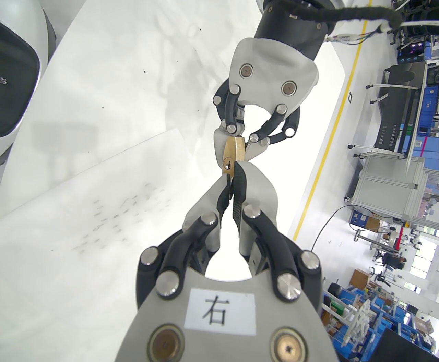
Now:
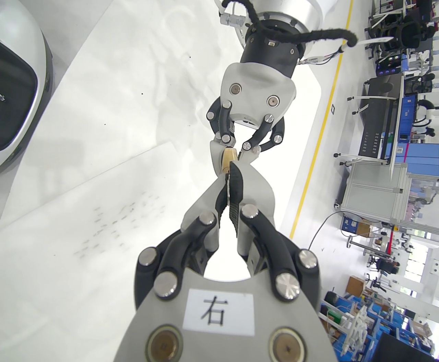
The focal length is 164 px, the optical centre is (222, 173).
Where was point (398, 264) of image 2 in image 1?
[404, 259]
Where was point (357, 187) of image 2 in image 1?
[370, 181]
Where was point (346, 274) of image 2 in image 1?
[351, 267]
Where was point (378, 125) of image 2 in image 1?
[397, 117]
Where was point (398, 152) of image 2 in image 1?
[416, 145]
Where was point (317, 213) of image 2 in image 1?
[327, 206]
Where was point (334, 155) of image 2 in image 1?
[349, 146]
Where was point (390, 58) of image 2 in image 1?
[413, 45]
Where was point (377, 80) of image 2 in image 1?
[398, 67]
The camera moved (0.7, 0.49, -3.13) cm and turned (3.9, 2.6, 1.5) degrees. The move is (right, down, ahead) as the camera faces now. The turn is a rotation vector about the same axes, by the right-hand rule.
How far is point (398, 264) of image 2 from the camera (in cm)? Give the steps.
Same point in image 1: (404, 259)
Lens distortion: too large to triangulate
Depth by eye ≈ 440.9 cm
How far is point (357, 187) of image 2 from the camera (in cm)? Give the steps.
Same point in image 1: (370, 181)
Lens distortion: too large to triangulate
Depth by eye ≈ 267.8 cm
